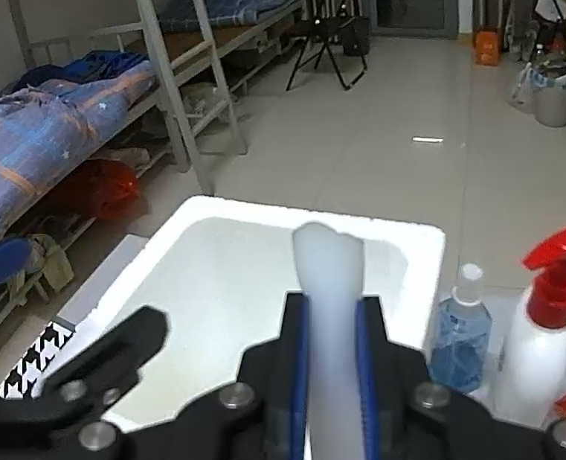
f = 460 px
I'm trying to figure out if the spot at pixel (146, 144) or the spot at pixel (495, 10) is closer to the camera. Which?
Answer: spot at pixel (146, 144)
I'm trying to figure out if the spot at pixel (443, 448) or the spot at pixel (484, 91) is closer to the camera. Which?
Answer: spot at pixel (443, 448)
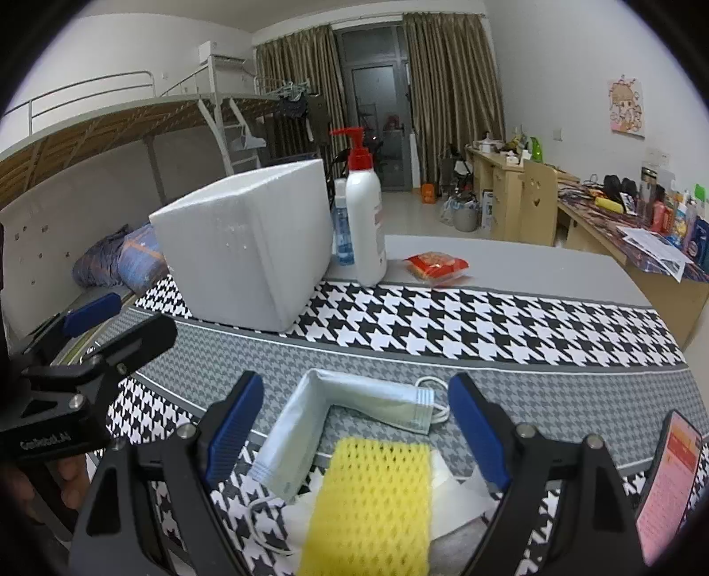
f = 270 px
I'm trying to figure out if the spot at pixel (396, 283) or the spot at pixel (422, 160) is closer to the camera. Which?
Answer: spot at pixel (396, 283)
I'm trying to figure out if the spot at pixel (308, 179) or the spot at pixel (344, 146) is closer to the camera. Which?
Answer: spot at pixel (308, 179)
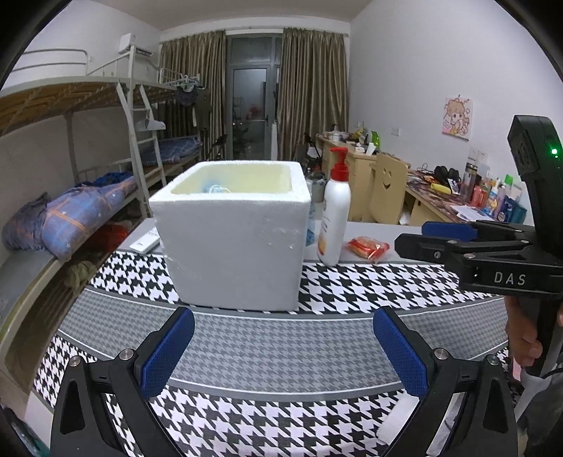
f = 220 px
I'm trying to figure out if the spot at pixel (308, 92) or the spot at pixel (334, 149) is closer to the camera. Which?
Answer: spot at pixel (334, 149)
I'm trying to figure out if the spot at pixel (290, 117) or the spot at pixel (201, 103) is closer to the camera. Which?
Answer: spot at pixel (201, 103)
